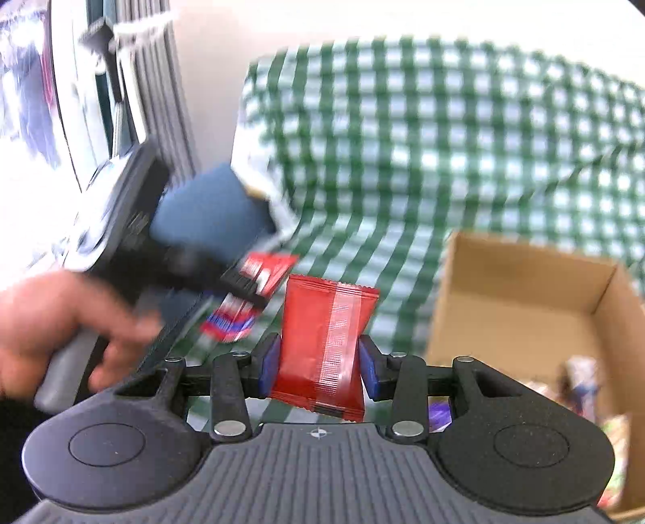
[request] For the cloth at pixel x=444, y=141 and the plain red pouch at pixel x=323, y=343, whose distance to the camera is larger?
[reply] the cloth
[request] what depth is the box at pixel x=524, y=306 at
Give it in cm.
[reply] 36.2 centimetres
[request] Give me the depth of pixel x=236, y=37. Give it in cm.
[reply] 67.6 centimetres
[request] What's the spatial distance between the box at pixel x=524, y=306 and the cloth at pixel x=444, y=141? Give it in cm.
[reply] 35.8 centimetres
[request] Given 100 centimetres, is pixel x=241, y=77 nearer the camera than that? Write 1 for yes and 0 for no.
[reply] 1
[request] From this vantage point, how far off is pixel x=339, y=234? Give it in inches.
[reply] 27.1 inches
